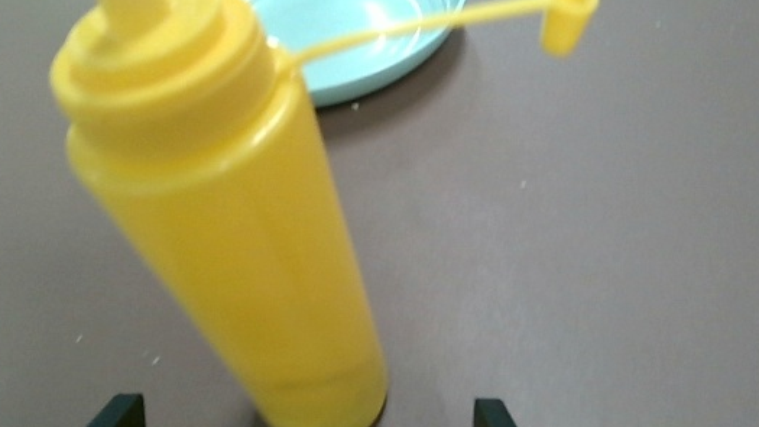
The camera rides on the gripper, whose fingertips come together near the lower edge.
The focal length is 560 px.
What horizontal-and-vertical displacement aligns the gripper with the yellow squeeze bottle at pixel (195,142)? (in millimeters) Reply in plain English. The planar move that aligns the end effector with the yellow squeeze bottle at pixel (195,142) is 15 mm left and 78 mm up.
